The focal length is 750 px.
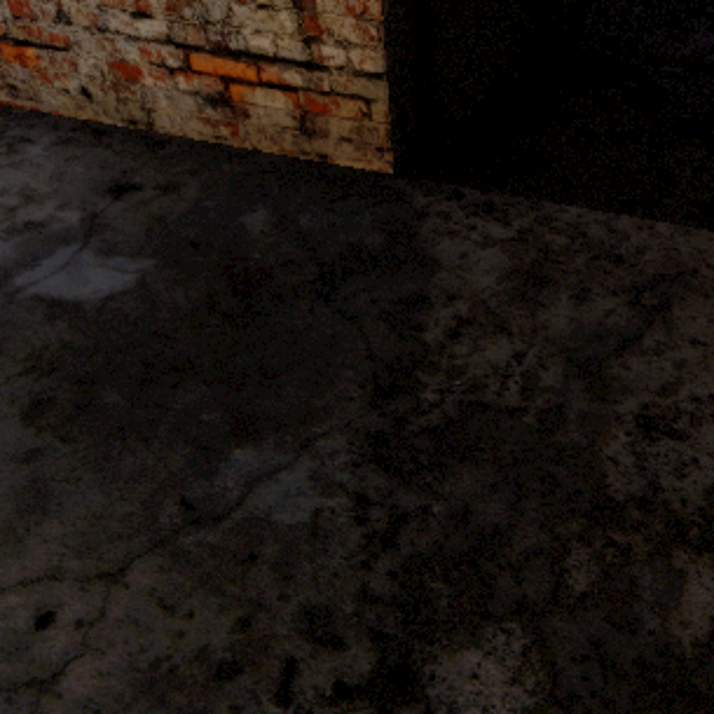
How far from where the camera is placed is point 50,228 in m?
3.04

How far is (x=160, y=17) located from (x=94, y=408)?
5.86 ft

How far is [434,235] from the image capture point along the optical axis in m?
2.81

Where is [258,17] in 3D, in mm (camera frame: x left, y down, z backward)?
(335, -1284, -3043)

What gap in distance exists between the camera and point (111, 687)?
1606 mm

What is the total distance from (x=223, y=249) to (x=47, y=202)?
80cm

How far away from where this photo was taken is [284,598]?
1.71 m

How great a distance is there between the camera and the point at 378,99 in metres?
3.02

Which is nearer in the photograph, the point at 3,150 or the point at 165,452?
the point at 165,452

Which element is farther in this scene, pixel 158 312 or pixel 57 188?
pixel 57 188

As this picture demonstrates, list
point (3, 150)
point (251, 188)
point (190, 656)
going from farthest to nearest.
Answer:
point (3, 150) > point (251, 188) > point (190, 656)

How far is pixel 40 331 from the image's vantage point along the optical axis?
256 centimetres

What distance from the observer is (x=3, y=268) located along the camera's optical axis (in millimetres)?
2854

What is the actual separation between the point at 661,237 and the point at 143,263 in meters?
1.86

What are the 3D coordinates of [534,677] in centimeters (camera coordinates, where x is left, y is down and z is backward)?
(-37, 66, -148)

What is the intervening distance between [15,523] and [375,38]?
201cm

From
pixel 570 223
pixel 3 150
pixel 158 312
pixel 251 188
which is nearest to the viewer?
pixel 158 312

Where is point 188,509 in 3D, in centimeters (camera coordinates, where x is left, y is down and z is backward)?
(39, 38, -194)

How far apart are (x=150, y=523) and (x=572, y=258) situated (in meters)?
1.63

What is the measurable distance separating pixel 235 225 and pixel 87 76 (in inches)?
47.0

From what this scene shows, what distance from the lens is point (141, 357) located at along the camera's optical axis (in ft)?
7.91

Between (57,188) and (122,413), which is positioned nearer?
(122,413)

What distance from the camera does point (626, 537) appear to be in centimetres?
170
